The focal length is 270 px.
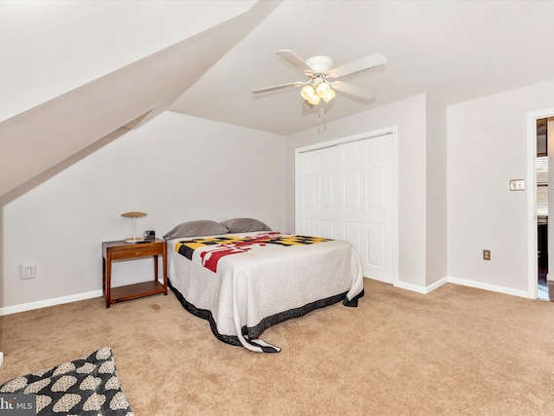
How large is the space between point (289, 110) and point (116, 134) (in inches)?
84.0

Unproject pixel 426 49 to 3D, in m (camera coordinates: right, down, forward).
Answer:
(1.21, -1.28, 2.19)

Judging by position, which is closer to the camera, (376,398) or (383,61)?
(376,398)

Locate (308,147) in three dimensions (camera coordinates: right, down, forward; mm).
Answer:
(526, -1009, 4559)

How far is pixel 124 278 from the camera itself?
3301 mm

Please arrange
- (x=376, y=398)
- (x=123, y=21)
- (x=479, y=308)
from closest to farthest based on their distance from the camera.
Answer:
(x=123, y=21)
(x=376, y=398)
(x=479, y=308)

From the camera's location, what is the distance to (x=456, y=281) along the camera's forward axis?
3.48 metres

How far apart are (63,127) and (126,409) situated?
1494mm

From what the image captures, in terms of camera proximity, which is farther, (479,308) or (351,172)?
(351,172)

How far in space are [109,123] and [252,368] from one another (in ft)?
6.88

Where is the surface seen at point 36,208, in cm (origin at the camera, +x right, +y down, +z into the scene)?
(-246, 1, 283)

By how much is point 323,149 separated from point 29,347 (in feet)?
13.1

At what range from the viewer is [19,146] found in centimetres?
129

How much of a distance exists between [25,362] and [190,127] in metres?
2.97

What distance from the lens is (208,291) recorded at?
93.1 inches

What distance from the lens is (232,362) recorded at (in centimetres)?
181

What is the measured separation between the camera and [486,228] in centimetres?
325

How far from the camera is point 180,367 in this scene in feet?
5.80

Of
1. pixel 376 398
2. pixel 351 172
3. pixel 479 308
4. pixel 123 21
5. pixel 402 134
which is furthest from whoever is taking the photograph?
pixel 351 172

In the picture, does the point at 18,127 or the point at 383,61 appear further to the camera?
the point at 383,61

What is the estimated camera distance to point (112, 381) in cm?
161

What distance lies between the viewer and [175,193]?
369cm

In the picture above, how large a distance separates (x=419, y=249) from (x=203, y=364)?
8.58 ft
